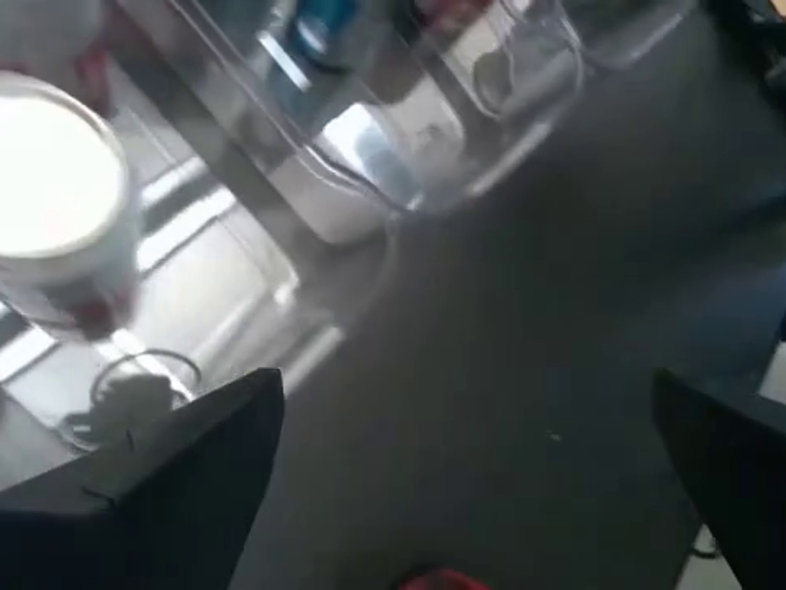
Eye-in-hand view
Ignoring sideways offset, the pinkish-red soda can located at (x=33, y=38) is ahead of the fingertips along the tool axis by 123 mm.
For a straight-on approach to the pinkish-red soda can located at (x=33, y=38), shift the end effector 156 mm to the left and 81 mm up.
